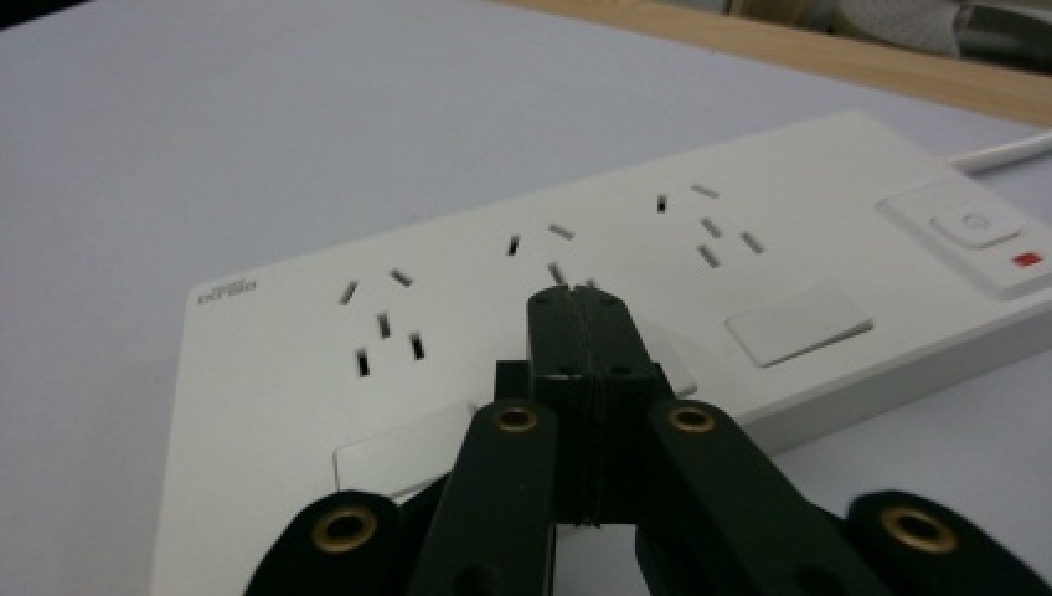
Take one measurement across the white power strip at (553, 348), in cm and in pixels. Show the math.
True size: about 20.9 cm
Opposite edges: (168, 450), (1037, 221)
Size in the image = sqrt((1037 - 168)^2 + (450 - 221)^2) = 899 px
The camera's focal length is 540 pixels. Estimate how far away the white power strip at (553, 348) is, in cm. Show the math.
Distance from the camera = focal length * true size / size in the image = 540 * 20.9 / 899 = 12.6 cm
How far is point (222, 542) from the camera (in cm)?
9.7
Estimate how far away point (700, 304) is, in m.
0.124
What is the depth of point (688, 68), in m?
0.252
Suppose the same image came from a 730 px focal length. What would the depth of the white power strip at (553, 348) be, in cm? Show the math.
Distance from the camera = focal length * true size / size in the image = 730 * 20.9 / 899 = 17.0 cm
